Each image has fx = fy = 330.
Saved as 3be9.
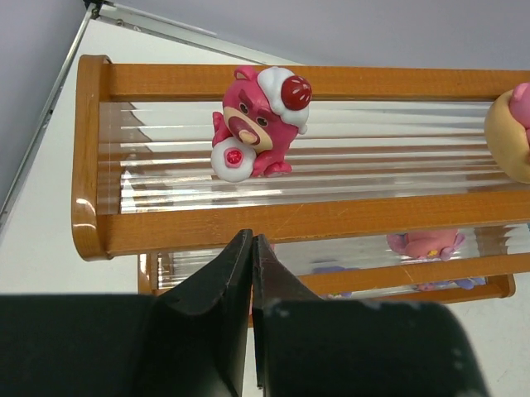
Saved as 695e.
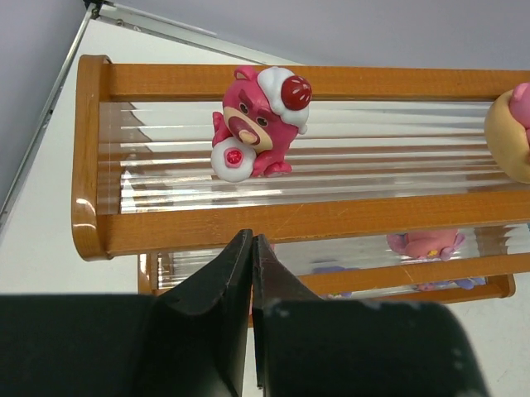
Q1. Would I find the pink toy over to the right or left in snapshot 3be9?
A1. Right.

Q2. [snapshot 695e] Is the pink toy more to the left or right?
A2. Right.

